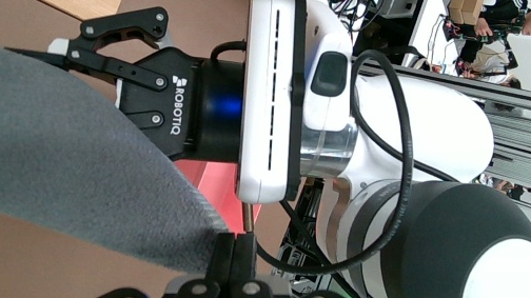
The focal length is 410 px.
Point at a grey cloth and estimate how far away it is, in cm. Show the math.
Location: (21, 141)
Edge pixels: (28, 220), (88, 85)
Size in the image = √((88 - 28)² + (220 - 85)²) = 148 px
True size ≈ 6.3 cm
Distance from the camera = focal length × true size / size in the image = 410 × 6.3 / 148 = 17.5 cm
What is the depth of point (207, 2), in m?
0.796
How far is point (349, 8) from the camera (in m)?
1.269
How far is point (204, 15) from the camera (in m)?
0.799
